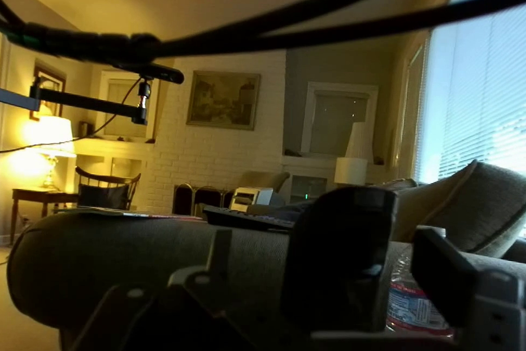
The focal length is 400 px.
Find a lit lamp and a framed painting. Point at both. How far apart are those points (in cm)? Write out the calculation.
Lit lamp: at (55, 136), depth ≈ 427.6 cm
Framed painting: at (223, 100), depth ≈ 401.6 cm
Difference in the image plane ≈ 186.1 cm
Depth difference = 427.6 − 401.6 = 26.0 cm
Distance = √(difference in the image plane² + depth difference²) = √(186.1² + 26.0²) = 187.9 cm
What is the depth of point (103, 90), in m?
4.469
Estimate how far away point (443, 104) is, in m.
2.416
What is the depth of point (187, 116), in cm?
409.8
